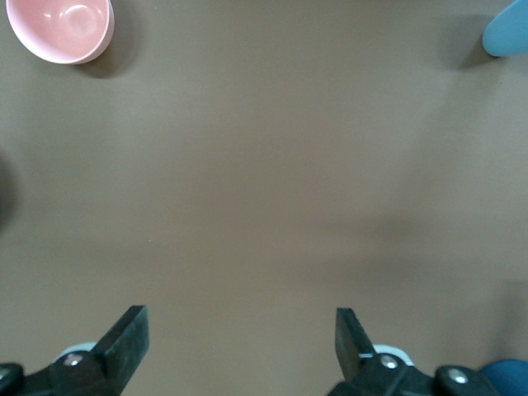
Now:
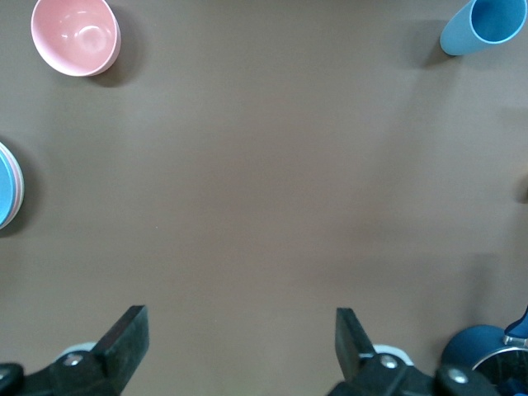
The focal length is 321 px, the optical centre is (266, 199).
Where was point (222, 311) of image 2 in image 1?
[221, 335]
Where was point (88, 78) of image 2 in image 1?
[75, 67]
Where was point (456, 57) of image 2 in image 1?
[500, 58]
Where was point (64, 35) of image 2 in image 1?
[47, 15]
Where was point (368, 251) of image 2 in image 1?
[388, 274]
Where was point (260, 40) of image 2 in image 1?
[276, 30]
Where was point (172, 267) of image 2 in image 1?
[167, 285]
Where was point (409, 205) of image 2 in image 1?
[437, 224]
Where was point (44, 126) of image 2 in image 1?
[23, 121]
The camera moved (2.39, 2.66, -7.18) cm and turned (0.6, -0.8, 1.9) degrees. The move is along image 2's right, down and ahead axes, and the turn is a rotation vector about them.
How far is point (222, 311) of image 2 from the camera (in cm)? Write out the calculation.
Same point in image 1: (221, 335)
Lens distortion: small
With the camera's turn undone = (221, 335) rotated by (-0.6, 0.8, -1.9) degrees = (230, 340)
Shift in y = 340 − 311 = 29 px
Pixels from centre = 340 − 199 = 141 px
Depth = (focal length × move down − pixels from centre × move ahead) ÷ shift = (321 × 2.66 − 141 × (-7.18)) ÷ 29 = (853.86 − (-1012.38)) ÷ 29 = 1866.24 ÷ 29 = 64.4 cm
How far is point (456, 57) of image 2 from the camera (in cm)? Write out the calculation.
Same point in image 1: (500, 58)
Lens distortion: small
With the camera's turn undone = (500, 58) rotated by (-0.6, 0.8, -1.9) degrees = (501, 53)
Shift in x = 501 − 456 = 45 px
Pixels from centre = 501 − 266 = 235 px
Depth = (focal length × move right − pixels from centre × move ahead) ÷ shift = (321 × 2.39 − 235 × (-7.18)) ÷ 45 = (767.19 − (-1687.3)) ÷ 45 = 2454.49 ÷ 45 = 54.5 cm
